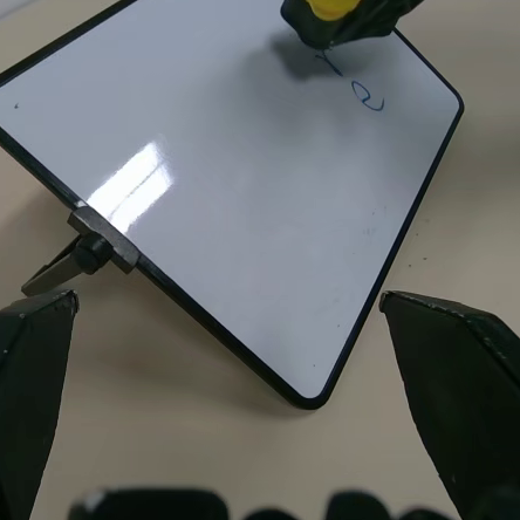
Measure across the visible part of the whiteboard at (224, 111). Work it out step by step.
Physical span ≈ 19.2 cm
Edges: (111, 11), (390, 258)
Apparent span = √((390 - 111)² + (258 - 11)²) = 373 px
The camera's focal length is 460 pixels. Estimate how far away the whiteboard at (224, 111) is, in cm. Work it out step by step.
Depth = focal length × physical span / apparent span = 460 × 19.2 / 373 = 23.7 cm
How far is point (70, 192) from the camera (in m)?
0.184
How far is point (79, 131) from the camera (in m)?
0.195
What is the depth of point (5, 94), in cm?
18.5
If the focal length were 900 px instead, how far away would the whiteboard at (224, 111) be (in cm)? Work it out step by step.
Depth = focal length × physical span / apparent span = 900 × 19.2 / 373 = 46.3 cm
